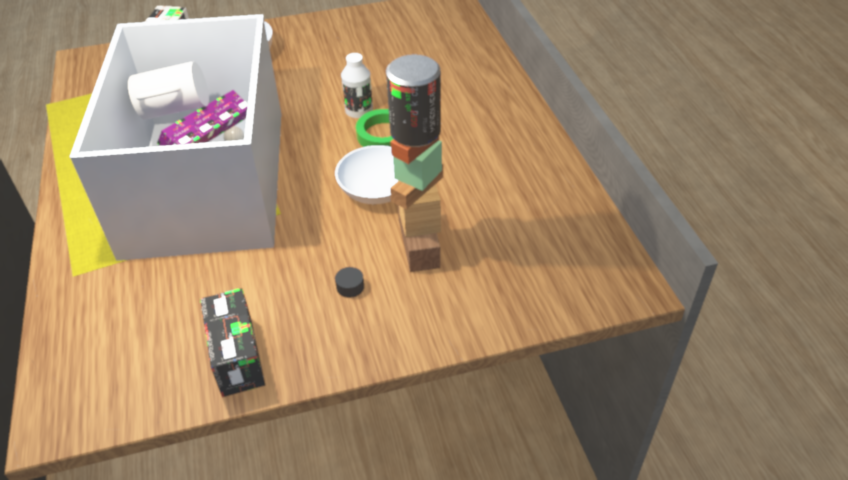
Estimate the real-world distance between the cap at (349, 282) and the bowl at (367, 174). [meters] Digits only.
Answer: 0.3
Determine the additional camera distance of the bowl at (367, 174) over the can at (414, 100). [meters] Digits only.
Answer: 0.4
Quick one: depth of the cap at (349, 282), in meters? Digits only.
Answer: 1.2
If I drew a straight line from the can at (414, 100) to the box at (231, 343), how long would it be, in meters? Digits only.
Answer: 0.4
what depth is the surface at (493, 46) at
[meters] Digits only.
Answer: 1.7
